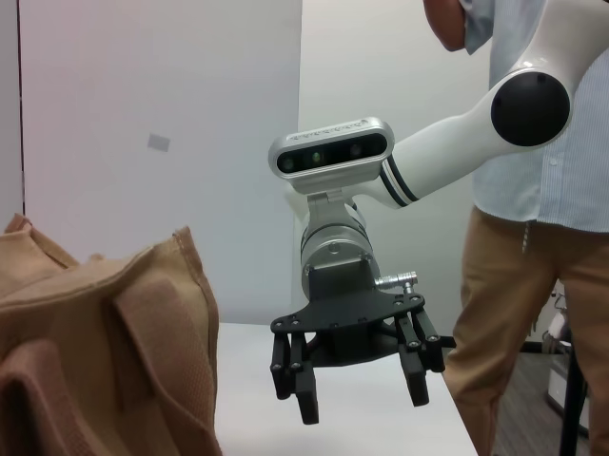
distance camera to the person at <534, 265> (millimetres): 958
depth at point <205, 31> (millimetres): 815
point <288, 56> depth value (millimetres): 818
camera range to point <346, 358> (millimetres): 402
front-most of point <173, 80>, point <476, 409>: point <173, 80>
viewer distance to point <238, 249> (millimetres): 859
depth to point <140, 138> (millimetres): 840
